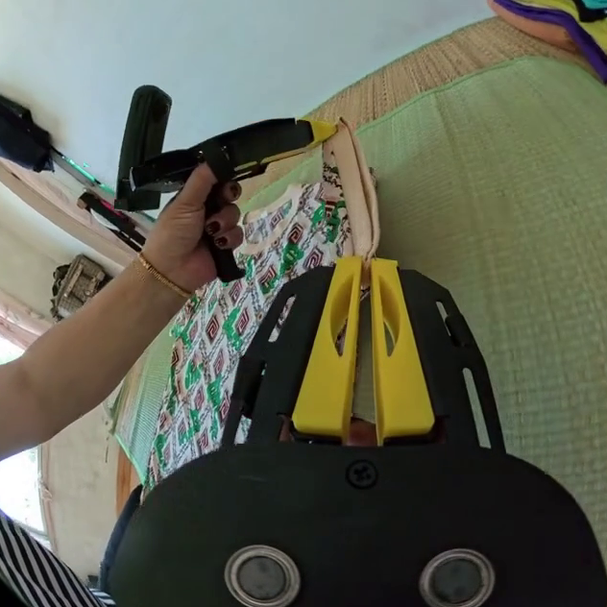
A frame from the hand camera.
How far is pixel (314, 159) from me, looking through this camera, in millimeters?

487 mm

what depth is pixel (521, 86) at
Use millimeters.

191 mm

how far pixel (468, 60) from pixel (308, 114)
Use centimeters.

46.5 cm

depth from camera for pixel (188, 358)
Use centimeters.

55.0 cm

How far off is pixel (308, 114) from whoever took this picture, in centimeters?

64.3 cm

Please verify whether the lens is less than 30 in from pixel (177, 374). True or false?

True

